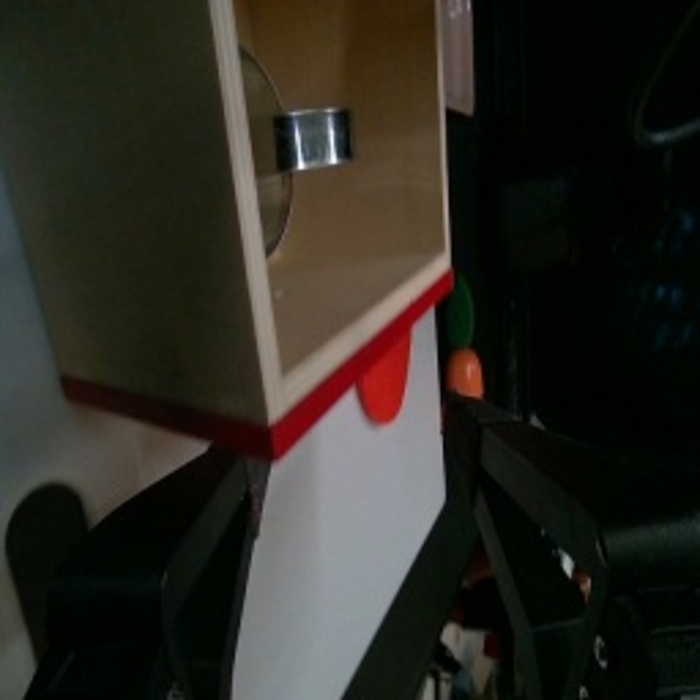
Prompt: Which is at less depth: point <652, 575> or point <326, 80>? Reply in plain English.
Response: The closer one is point <652, 575>.

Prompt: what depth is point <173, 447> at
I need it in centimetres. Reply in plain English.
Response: Point <173, 447> sits about 16.6 centimetres away.

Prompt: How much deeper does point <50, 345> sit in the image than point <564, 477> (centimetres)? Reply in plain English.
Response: Depth difference is 4.5 centimetres.

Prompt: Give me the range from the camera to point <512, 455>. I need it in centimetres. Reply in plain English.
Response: 10.0 centimetres or so.

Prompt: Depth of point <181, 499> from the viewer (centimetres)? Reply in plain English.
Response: About 9.1 centimetres from the camera.

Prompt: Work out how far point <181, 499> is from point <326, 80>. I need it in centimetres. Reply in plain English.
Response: Looks like 13.2 centimetres.

